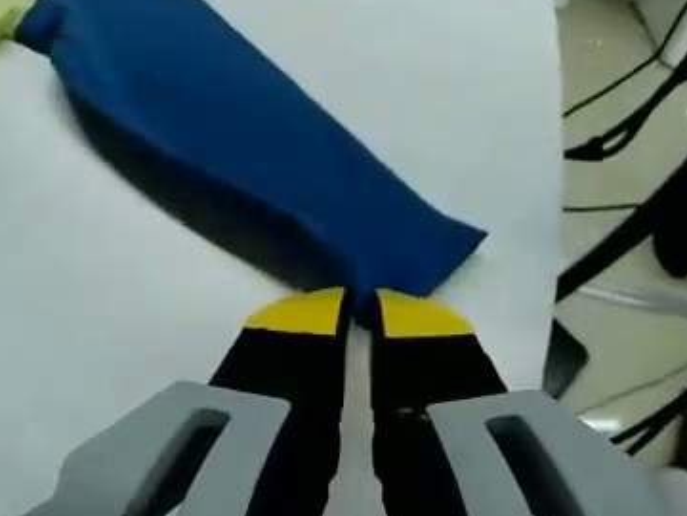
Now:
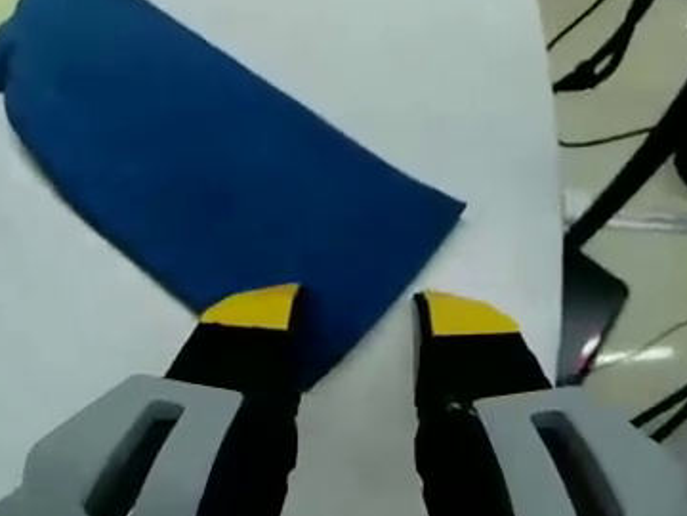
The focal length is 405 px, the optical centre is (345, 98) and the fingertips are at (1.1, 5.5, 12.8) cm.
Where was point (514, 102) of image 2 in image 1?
[528, 161]
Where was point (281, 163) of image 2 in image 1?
[320, 175]
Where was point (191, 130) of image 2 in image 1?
[239, 131]
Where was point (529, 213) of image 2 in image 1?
[526, 261]
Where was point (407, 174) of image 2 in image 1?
[431, 205]
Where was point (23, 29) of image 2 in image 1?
out of view
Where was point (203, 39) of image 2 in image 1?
[250, 44]
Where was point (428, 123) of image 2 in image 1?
[452, 165]
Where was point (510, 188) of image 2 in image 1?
[515, 235]
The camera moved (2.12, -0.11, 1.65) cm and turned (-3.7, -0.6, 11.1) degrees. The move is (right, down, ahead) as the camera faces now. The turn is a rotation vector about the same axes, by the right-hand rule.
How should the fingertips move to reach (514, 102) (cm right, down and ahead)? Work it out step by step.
Same point in image 1: (528, 161)
Lens distortion: too large to triangulate
Estimated depth ≈ 17.4 cm
Right of the camera ≈ 7.7 cm
Down from the camera ≈ 0.2 cm
Offset = (right, down, depth) - fingertips = (7.7, 0.2, 17.4) - (1.1, 5.5, 12.8) = (6.6, -5.3, 4.6) cm
Would the fingertips close on that exact spot? no
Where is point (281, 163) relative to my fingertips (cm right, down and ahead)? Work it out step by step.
Same point in image 1: (320, 175)
Lens distortion: small
With the camera's turn undone = (320, 175) rotated by (3.7, 0.6, -11.1) degrees = (337, 151)
Shift in x = 337 - 281 = 56 px
Pixels from centre = 337 - 345 = -8 px
Depth = (focal length · move right - pixels from centre · move ahead) / shift = (405 · 2.12 - (-8) · 1.65) / 56 = (858.6 - (-13.2)) / 56 = 871.8 / 56 = 15.6 cm
Right of the camera = (x - centre x) · depth / focal length = (281 - 345) · 15.6 / 405 = -2.5 cm
Down from the camera = (y - centre y) · depth / focal length = (163 - 98) · 15.6 / 405 = 2.5 cm
Offset = (right, down, depth) - fingertips = (-2.5, 2.5, 15.6) - (1.1, 5.5, 12.8) = (-3.6, -3.0, 2.8) cm
Would the fingertips close on that exact spot? no
